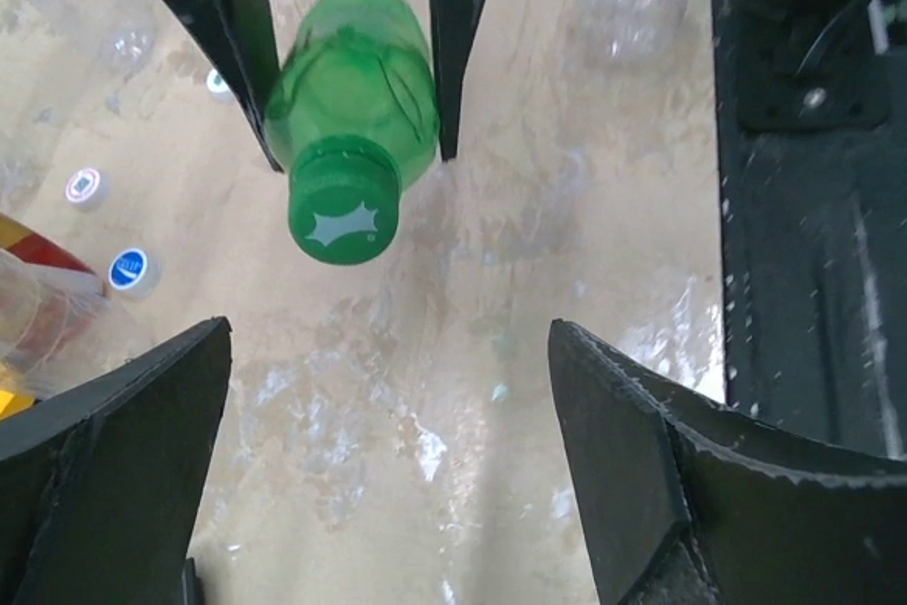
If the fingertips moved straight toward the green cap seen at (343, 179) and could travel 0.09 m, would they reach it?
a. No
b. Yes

b

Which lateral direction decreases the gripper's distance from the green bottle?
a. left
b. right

a

